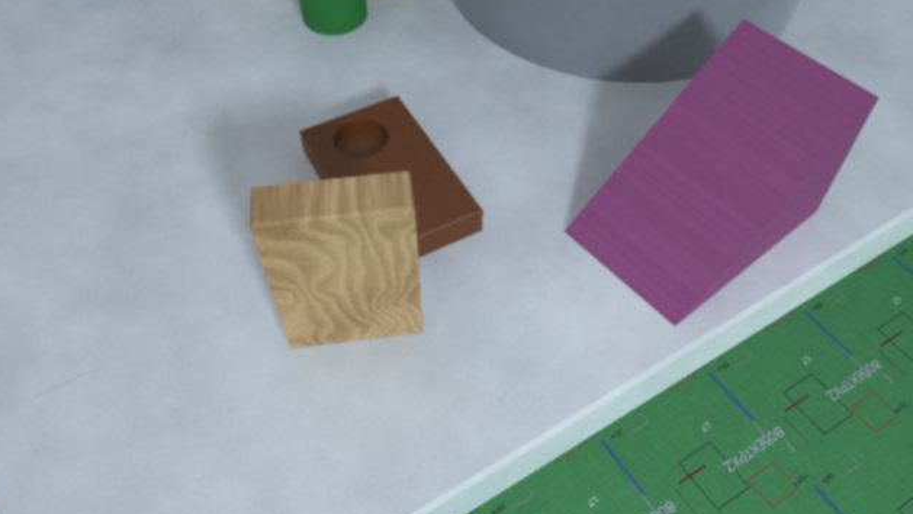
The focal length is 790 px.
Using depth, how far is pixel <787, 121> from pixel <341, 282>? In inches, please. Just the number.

7

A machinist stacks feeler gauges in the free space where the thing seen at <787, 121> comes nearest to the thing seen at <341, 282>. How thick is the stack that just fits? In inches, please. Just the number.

3

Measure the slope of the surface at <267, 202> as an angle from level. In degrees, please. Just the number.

0

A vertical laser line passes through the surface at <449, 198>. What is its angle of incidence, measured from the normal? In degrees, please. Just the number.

0

